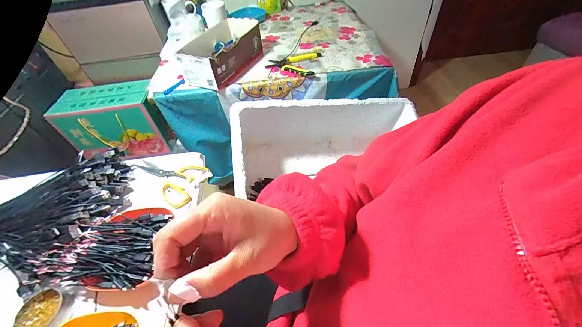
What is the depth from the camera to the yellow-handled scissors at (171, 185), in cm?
54.8
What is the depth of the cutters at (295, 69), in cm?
78.5
